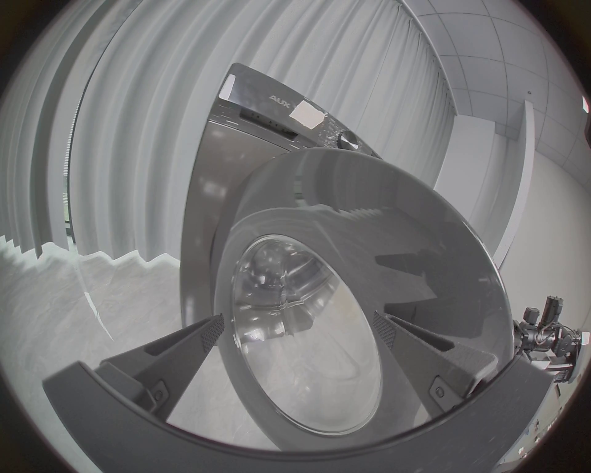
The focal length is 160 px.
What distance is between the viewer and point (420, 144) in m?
1.294

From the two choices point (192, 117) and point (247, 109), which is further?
point (192, 117)

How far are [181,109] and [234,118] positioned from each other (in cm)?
59.0

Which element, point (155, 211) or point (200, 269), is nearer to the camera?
point (200, 269)

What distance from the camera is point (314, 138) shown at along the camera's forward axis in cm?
31.0

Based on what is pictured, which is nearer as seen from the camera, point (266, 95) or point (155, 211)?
point (266, 95)

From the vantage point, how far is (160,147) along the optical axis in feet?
1.740

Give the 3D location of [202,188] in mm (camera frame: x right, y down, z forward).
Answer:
(-177, -93, 277)

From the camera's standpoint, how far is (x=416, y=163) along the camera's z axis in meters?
1.406

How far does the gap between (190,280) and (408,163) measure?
1.935 metres

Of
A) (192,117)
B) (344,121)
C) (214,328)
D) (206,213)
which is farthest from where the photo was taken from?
(344,121)

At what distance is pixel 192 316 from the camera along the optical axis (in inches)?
15.69

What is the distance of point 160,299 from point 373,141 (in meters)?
1.644

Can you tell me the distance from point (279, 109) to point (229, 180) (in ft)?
0.557

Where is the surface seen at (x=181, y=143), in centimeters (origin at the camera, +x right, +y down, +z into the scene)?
(-51.1, -42.2, 57.3)

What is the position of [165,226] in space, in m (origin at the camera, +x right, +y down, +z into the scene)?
(-0.681, -0.053, 0.707)

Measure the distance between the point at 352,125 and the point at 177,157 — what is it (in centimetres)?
104.3

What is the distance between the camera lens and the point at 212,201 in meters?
0.297

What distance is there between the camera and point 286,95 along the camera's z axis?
9.94 inches

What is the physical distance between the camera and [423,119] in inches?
45.43

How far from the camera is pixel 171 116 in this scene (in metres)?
0.490

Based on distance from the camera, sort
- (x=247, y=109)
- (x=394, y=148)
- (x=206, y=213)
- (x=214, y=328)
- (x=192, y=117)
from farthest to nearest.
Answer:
(x=394, y=148) → (x=192, y=117) → (x=206, y=213) → (x=247, y=109) → (x=214, y=328)

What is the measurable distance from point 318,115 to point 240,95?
169mm
